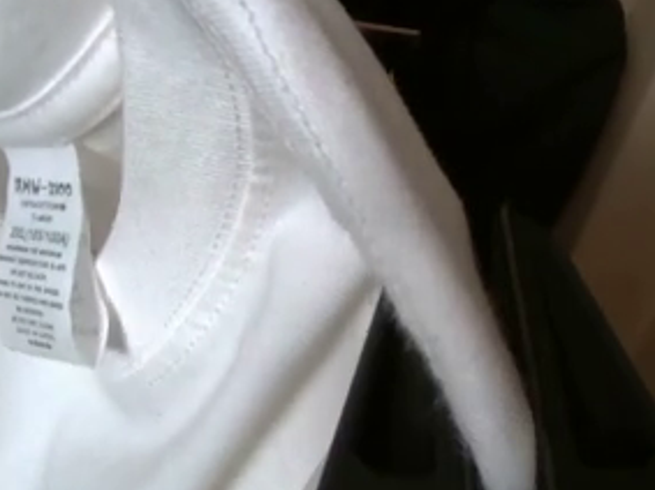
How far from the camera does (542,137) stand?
2.121 feet

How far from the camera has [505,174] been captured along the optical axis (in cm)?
67.6

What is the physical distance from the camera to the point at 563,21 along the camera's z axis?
1.900ft

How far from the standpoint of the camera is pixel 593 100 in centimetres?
62.7

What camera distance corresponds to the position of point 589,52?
0.593 meters

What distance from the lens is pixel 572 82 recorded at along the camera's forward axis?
1.991 ft
